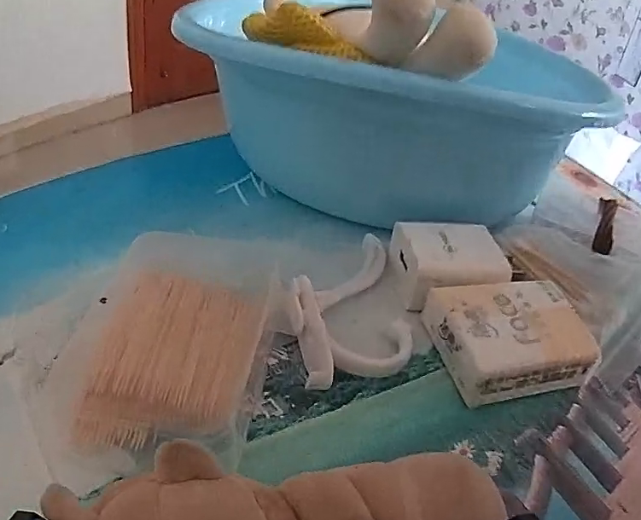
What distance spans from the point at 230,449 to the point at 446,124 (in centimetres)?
14.4

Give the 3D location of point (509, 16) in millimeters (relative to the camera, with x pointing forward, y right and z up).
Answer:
(1577, 644, 855)

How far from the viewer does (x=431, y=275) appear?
0.209 metres

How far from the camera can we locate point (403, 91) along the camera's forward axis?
18.1 centimetres

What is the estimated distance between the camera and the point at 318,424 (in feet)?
0.556

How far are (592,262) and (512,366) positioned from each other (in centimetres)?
9.6

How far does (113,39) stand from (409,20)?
1610 mm

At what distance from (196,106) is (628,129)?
141.9 centimetres

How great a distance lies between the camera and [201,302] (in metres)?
0.201

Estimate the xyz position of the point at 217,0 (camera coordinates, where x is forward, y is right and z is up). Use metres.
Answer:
(0.302, -0.060, 0.169)

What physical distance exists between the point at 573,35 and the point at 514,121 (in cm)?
159.7

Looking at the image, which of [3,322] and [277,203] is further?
[277,203]

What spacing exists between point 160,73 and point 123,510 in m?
1.807

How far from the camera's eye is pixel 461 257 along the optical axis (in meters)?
0.216

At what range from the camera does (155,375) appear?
0.167 meters

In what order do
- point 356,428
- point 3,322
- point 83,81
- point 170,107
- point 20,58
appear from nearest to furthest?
1. point 356,428
2. point 3,322
3. point 20,58
4. point 83,81
5. point 170,107

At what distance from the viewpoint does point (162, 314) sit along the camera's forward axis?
191 mm

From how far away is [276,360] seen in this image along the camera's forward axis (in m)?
0.191

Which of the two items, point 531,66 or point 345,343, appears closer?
point 345,343

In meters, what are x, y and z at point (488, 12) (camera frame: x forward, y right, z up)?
(1.626, 0.589, 0.886)

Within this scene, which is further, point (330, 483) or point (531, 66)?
point (531, 66)

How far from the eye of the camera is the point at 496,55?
0.355 meters

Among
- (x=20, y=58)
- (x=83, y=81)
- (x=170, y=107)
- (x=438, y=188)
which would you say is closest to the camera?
(x=438, y=188)
